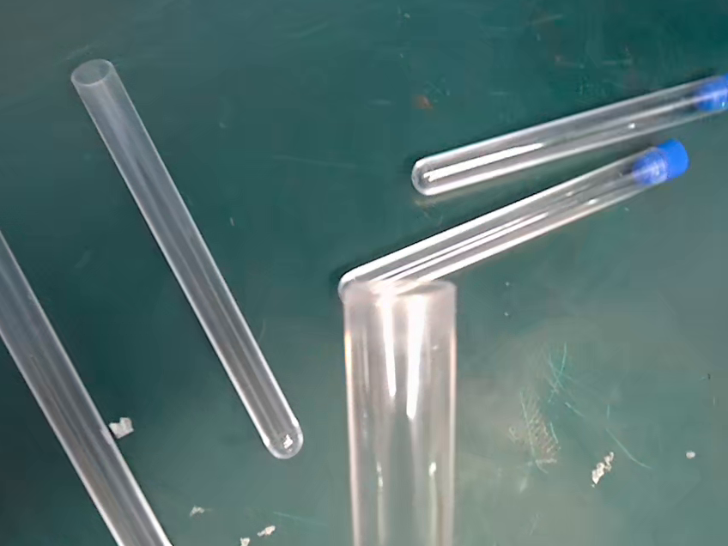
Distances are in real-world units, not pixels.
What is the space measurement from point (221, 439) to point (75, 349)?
2.29 inches

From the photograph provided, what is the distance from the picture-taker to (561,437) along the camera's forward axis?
0.23 m

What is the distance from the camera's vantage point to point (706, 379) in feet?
0.79

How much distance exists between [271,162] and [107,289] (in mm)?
73

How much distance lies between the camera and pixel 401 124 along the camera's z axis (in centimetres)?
23.4

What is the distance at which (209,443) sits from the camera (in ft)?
0.70

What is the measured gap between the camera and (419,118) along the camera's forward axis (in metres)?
0.23

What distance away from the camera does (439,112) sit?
23.7 centimetres

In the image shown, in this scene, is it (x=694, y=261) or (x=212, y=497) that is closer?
(x=212, y=497)

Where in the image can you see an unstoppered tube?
(400, 451)

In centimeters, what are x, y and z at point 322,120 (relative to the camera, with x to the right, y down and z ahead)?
(-1.6, -5.6, 22.9)

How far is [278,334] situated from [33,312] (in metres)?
0.08

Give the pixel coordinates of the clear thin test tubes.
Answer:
[185,260]

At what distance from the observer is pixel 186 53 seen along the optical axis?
22.5cm

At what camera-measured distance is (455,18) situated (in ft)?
0.79

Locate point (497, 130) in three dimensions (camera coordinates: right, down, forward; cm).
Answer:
(5.7, -5.5, 24.0)

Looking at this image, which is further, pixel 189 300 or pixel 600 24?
pixel 600 24

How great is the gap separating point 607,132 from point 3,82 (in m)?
0.24
